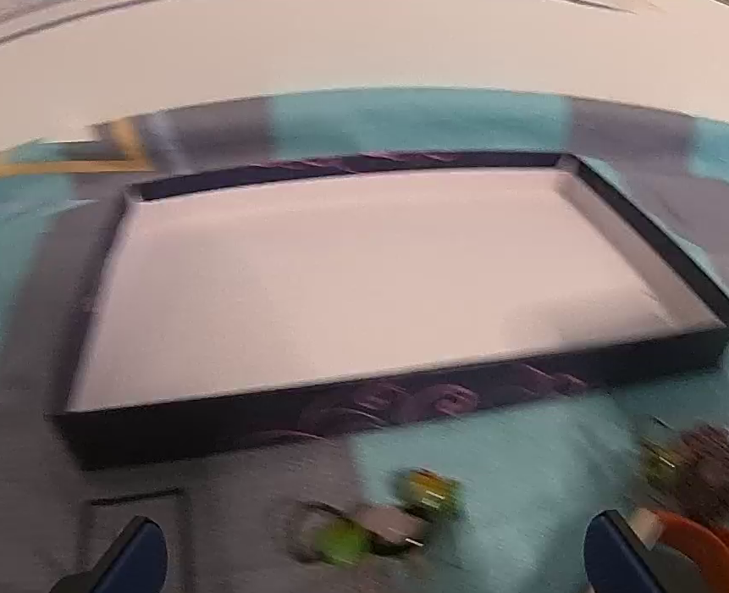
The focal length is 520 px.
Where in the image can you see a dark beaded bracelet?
(704, 474)

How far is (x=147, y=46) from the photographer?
0.35 m

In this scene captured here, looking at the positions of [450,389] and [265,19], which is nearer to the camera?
[450,389]

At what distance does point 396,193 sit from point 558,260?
111mm

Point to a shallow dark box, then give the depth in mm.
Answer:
(641,224), 277 mm

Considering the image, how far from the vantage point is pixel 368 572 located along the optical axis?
0.496ft

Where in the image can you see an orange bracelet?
[713, 559]

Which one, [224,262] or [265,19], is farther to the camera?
[265,19]

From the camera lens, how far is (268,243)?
0.30 m

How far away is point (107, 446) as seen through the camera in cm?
16.9

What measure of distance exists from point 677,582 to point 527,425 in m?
0.13

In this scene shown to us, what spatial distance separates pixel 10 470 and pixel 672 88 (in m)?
0.62

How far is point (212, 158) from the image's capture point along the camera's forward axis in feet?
1.28

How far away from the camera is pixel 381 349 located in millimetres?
231

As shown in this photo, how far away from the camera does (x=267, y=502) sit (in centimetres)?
17.1

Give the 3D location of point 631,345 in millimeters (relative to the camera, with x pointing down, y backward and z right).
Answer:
(17, -193, 109)

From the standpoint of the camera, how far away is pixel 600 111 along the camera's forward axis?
435 millimetres

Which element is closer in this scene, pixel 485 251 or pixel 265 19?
pixel 485 251

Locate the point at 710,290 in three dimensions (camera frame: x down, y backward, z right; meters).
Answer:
(-0.009, -0.223, 0.175)

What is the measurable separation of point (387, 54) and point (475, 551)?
0.37 metres
